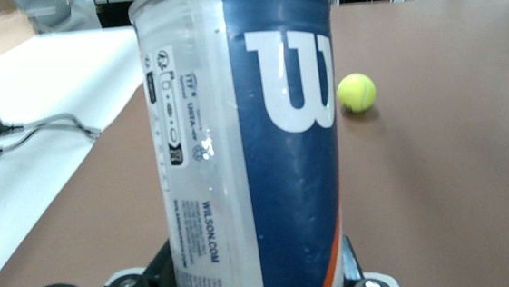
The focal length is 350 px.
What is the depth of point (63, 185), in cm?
55.7
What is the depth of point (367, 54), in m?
0.867
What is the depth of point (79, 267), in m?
0.425
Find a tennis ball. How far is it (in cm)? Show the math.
Location: (357, 89)
Opposite edges: (343, 78), (370, 105)
Apparent size = √((370 - 343)² + (105 - 78)²) = 38 px
Real size ≈ 6.8 cm
Depth = focal length · real size / apparent size = 350 · 6.8 / 38 = 62.6 cm
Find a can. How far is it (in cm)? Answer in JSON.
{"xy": [236, 42], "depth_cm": 10.0}
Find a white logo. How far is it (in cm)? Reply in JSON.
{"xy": [292, 119], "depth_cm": 10.7}
